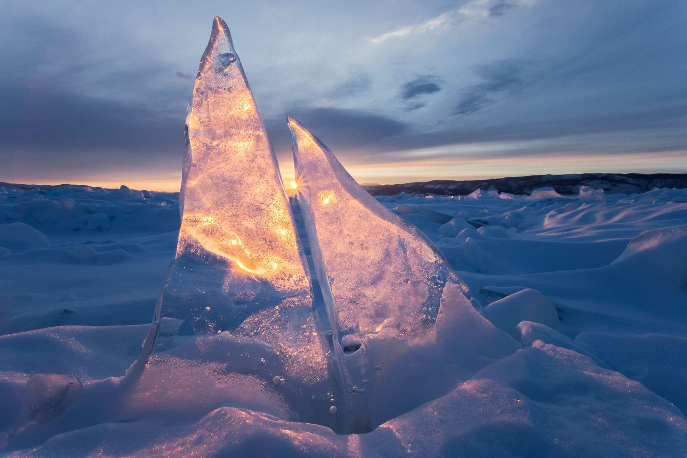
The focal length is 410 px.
<question>how far the smaller ice shard at pixel column 373, row 287 from point column 329, row 349
A. 13 cm B. 3 cm C. 26 cm D. 7 cm</question>
<answer>A. 13 cm</answer>
<question>Is the ice shard at pixel column 241, row 251 more than 160 cm from where the picture was taken?
A. Yes B. No</question>
<answer>B. No</answer>
<question>I'd like the distance from the camera to the smaller ice shard at pixel column 373, row 287.
A. 73 cm B. 160 cm</question>
<answer>A. 73 cm</answer>
<question>Let me know whether point column 380, row 309 is farther from the camera than 30 cm.
A. Yes B. No</question>
<answer>A. Yes</answer>
